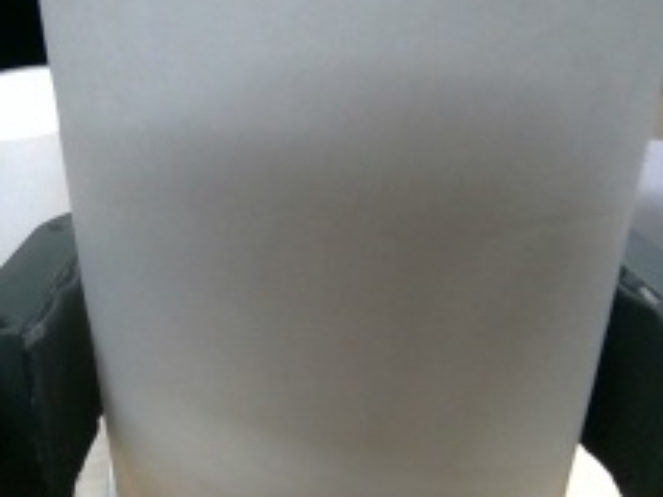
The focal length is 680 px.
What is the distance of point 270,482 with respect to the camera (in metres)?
0.067

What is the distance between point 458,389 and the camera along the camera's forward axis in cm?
6.3

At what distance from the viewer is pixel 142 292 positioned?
0.062 meters

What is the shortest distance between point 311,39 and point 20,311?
4.5cm

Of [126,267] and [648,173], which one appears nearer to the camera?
[126,267]

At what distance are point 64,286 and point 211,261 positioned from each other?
1.16 inches

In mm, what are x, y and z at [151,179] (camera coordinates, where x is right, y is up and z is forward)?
(-15, 6, 55)

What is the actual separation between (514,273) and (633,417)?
0.119 ft

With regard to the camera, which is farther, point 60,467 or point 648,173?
point 648,173

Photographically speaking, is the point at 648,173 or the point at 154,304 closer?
the point at 154,304

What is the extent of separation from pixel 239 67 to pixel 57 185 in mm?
147

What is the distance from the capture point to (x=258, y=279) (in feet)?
0.184

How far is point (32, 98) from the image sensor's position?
18.6 cm

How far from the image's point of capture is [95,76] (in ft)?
0.176

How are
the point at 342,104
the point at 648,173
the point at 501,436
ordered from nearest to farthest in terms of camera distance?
the point at 342,104
the point at 501,436
the point at 648,173

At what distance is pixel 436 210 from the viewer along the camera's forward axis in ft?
0.173

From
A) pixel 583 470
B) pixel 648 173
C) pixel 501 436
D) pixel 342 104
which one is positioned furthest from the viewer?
pixel 648 173

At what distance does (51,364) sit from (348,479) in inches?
1.31

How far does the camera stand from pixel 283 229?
5.3 centimetres

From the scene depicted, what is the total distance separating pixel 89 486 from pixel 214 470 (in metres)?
0.184

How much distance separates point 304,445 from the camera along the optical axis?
6.4 centimetres

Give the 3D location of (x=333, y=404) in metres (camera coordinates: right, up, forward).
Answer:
(0.000, -0.014, 0.062)

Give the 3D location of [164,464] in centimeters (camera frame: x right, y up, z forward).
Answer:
(-1.8, -2.3, 7.2)
